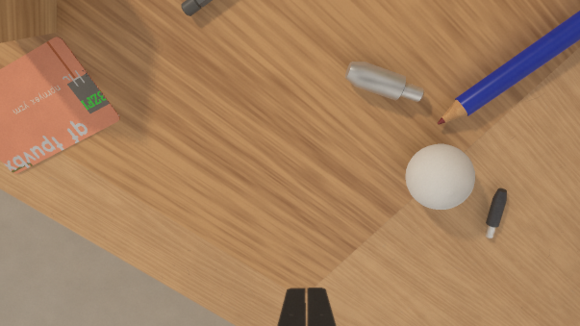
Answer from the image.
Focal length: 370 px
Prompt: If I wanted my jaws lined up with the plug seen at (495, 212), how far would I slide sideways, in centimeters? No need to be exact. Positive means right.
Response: 13

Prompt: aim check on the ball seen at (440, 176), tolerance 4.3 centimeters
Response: No.

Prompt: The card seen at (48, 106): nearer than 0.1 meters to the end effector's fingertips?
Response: No.

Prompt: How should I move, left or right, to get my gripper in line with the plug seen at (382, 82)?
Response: right

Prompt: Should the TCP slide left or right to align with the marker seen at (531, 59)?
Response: right

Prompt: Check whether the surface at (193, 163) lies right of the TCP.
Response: No.

